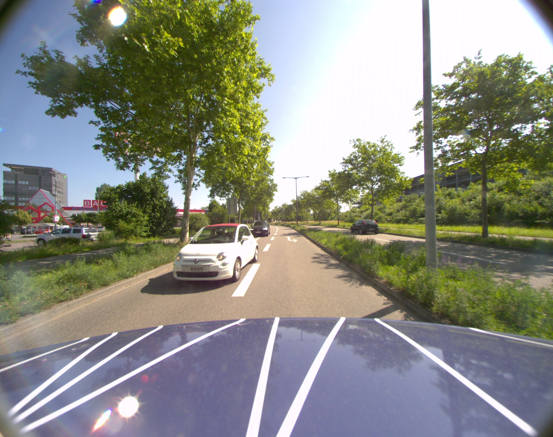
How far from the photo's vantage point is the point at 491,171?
13551 millimetres

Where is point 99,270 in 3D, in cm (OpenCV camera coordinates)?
(-624, 174, 681)

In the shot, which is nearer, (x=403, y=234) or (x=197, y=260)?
(x=197, y=260)

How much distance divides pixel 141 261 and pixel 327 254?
25.4ft

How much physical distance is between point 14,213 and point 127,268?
26.5ft

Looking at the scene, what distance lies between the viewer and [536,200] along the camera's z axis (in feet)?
63.7

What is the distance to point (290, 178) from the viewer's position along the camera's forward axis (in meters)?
38.6

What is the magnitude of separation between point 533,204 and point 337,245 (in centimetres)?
2313

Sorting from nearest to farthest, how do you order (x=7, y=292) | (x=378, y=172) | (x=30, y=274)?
(x=7, y=292)
(x=30, y=274)
(x=378, y=172)

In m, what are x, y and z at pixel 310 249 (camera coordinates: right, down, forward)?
(1.81, 1.59, 10.57)

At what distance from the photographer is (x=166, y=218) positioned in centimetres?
1931

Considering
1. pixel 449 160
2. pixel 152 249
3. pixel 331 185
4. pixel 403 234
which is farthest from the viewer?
pixel 331 185

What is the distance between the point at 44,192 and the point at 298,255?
10387 centimetres

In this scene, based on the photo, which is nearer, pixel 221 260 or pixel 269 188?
pixel 221 260

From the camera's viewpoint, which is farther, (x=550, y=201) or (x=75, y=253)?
(x=550, y=201)

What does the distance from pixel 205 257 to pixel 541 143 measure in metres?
15.0

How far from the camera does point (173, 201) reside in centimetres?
2209

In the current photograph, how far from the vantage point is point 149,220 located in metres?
19.0

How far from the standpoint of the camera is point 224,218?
142 feet

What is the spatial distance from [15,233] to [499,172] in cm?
2773

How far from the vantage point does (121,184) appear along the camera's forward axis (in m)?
18.7

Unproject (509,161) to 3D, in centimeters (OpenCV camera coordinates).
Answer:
(1330, -338, 1116)

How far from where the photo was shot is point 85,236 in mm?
19367
